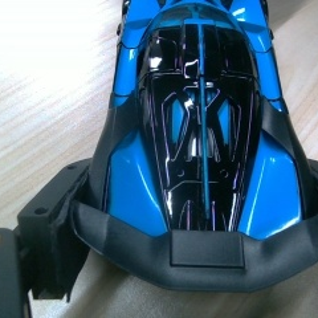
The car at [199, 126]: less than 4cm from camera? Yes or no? No.
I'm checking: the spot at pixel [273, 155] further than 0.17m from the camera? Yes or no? No.
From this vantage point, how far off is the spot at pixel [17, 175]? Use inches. That's 4.6in.
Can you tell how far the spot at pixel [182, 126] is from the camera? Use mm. 76mm from the camera.
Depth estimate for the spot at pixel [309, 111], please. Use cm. It's roughly 12.9cm from the lens.
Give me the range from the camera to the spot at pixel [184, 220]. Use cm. Looks like 6.8cm.
